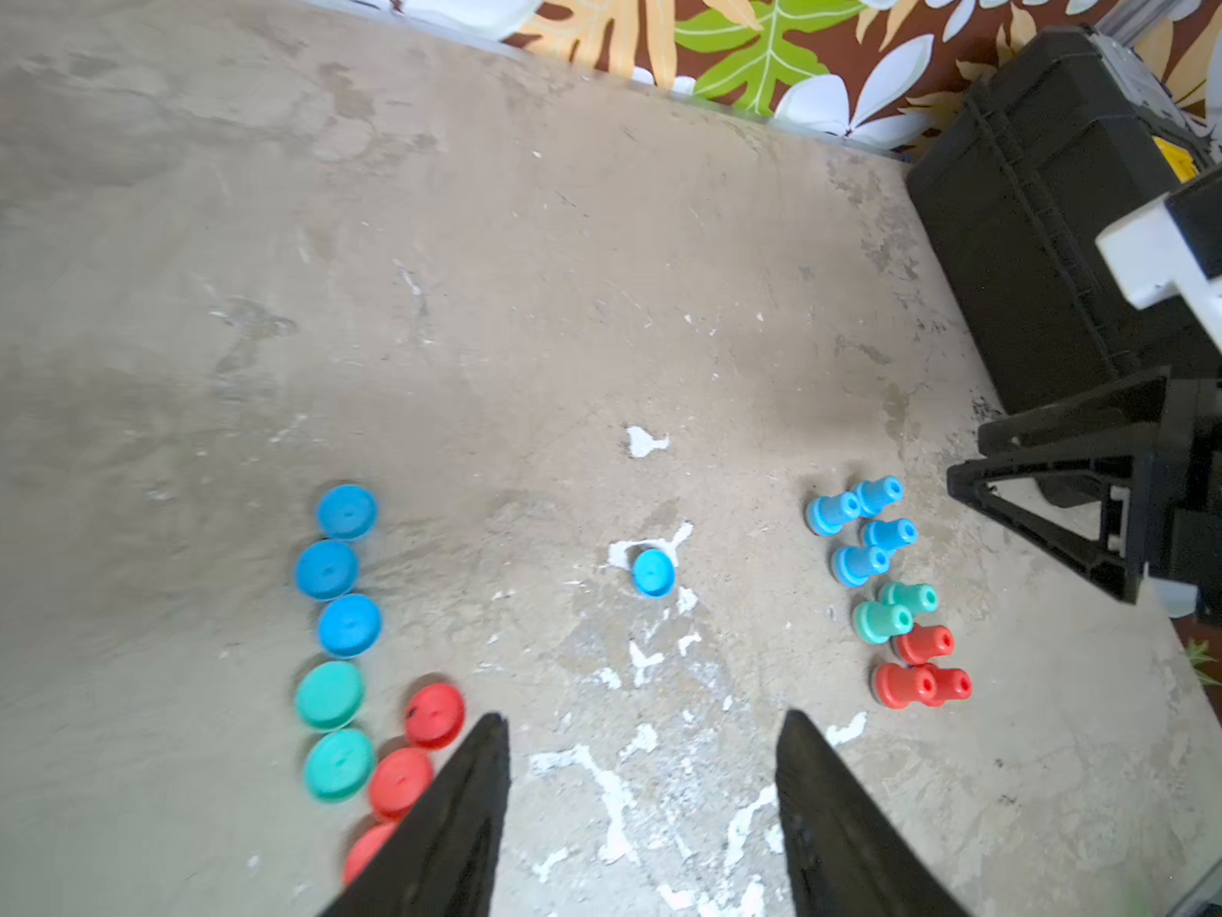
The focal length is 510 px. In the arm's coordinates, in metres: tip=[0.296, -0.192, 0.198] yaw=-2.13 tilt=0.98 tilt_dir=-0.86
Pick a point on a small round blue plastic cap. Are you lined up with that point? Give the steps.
Small round blue plastic cap: pixel (347, 507)
Spot straight below the gripper: (493, 726)
Gap right in the image ≈ -0.082 m
Gap up in the image ≈ 0.090 m
Image right, in the arm's axes = (cos(yaw), sin(yaw)) = (cos(-2.13), sin(-2.13)) = (-0.531, -0.848)
Image up, in the arm's axes = (-sin(yaw), cos(yaw)) = (0.848, -0.531)
Move = gap right * image right + gap up * image up = -0.082 * (-0.531, -0.848) + 0.090 * (0.848, -0.531) = (0.120, 0.022) m
Goal = tip + move = (0.296, -0.192) + (0.120, 0.022) = (0.416, -0.170) m
Distance to move = sqrt(0.120^2 + 0.022^2) = 0.122 m
Lined up (within 0.02 m)? 0.122 >= 0.02, so no
